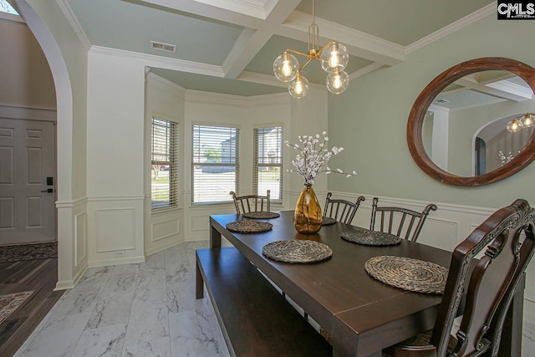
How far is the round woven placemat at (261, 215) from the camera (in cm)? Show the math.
Opposite edges: (242, 215), (279, 215)
True size ≈ 38.3 cm
Size in pixels = 279 − 242 = 37 px
Focal length ≈ 250 px
Distance = focal length × true size ÷ size in pixels = 250 × 38.3 ÷ 37 = 258.8 cm
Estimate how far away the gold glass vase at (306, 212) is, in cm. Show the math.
Opposite edges: (308, 184), (308, 234)
True size ≈ 38.5 cm
Size in pixels = 234 − 184 = 50 px
Distance = focal length × true size ÷ size in pixels = 250 × 38.5 ÷ 50 = 192.5 cm
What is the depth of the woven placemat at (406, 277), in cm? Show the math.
Opposite edges: (364, 265), (446, 282)
True size ≈ 37.6 cm
Size in pixels = √((446 − 364)² + (282 − 265)²) = 84 px
Distance = focal length × true size ÷ size in pixels = 250 × 37.6 ÷ 84 = 111.9 cm
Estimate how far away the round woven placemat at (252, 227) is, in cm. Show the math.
Opposite edges: (225, 226), (272, 226)
True size ≈ 37.9 cm
Size in pixels = 272 − 225 = 47 px
Distance = focal length × true size ÷ size in pixels = 250 × 37.9 ÷ 47 = 201.6 cm
